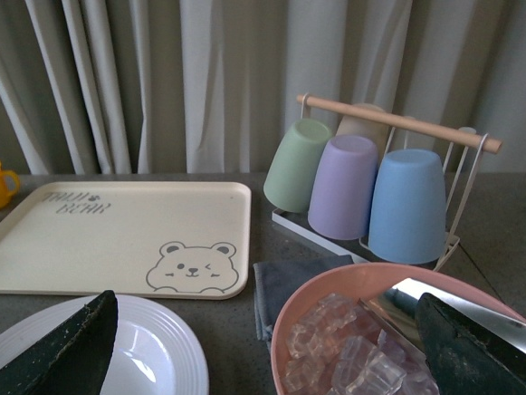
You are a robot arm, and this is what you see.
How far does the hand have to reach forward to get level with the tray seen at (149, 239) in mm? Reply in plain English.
Ignoring sideways offset, the tray seen at (149, 239) is ahead of the fingertips along the approach axis by 359 mm.
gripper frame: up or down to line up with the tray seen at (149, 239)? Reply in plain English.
In gripper coordinates, pointing straight at the tray seen at (149, 239) requires the gripper to move down.
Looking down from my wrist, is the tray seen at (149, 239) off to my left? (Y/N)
Y.
